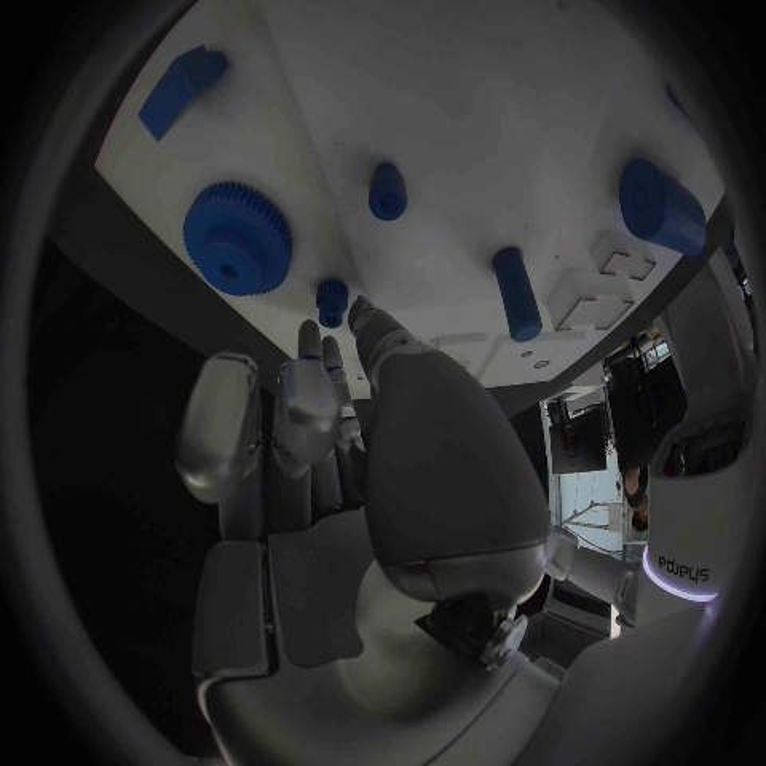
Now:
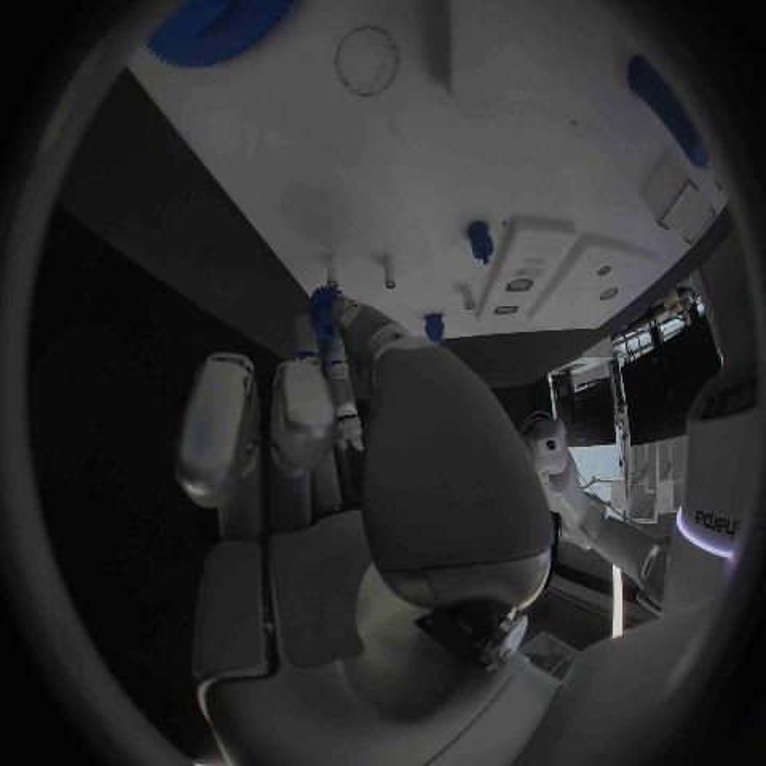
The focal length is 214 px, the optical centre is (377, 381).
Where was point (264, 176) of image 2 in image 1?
[278, 325]
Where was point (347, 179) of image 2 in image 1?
[326, 329]
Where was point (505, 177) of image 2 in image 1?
[423, 321]
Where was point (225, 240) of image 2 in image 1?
[253, 344]
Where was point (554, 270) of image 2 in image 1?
[483, 356]
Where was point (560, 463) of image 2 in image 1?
hidden
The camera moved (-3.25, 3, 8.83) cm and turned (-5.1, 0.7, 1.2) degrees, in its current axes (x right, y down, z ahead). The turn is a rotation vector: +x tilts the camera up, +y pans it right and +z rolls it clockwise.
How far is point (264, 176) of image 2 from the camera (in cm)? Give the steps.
Same point in image 1: (278, 325)
Lens distortion: too large to triangulate
Depth ≈ 8.0 cm
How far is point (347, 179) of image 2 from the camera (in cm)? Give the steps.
Same point in image 1: (326, 329)
Lens distortion: too large to triangulate
Depth ≈ 8.9 cm
